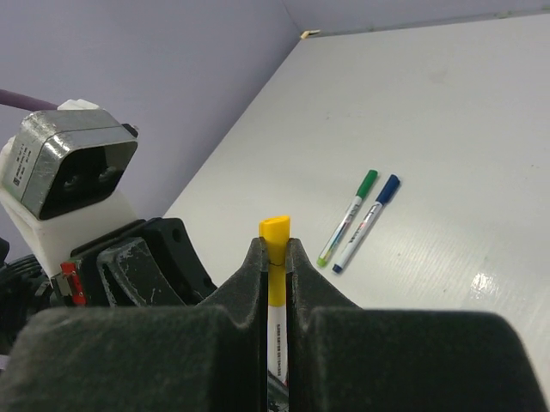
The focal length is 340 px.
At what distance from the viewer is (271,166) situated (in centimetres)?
57.4

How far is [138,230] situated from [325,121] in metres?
0.446

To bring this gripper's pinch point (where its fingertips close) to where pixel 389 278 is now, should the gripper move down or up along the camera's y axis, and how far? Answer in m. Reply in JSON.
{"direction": "down", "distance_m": 0.057}

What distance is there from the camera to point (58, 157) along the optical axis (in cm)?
12.6

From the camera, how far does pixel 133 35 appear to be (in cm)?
57.9

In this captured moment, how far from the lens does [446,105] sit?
1.458 ft

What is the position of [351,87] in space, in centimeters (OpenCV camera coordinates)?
(12.0, -21.0, 57.5)

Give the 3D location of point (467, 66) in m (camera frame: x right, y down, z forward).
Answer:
(0.258, -0.199, 0.460)

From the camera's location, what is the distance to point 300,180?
1.697 feet

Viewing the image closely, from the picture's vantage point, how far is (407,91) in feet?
1.630

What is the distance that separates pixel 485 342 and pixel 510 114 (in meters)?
0.450

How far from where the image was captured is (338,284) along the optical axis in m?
0.389

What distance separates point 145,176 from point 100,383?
687 mm

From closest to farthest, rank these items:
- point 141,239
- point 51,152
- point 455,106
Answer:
point 51,152, point 141,239, point 455,106

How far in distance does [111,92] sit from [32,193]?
0.528 metres

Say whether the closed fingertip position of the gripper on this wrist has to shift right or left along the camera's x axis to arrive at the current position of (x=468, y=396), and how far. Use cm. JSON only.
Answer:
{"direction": "right", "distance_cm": 1.8}

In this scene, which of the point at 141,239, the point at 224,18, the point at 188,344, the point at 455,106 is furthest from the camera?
the point at 224,18

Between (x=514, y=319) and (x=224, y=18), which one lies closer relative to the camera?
(x=514, y=319)

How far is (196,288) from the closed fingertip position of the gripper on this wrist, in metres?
0.057

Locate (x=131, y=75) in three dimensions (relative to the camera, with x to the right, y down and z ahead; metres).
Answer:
(-0.265, -0.242, 0.596)

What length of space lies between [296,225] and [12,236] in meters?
0.471

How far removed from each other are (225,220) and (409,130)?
0.313 meters

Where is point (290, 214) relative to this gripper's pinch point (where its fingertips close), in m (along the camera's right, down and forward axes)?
(0.015, -0.011, 0.340)

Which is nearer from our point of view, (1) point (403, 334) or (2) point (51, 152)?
(1) point (403, 334)

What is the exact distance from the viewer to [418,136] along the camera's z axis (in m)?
0.442

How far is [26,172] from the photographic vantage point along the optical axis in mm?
132

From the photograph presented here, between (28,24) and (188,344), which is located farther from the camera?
(28,24)
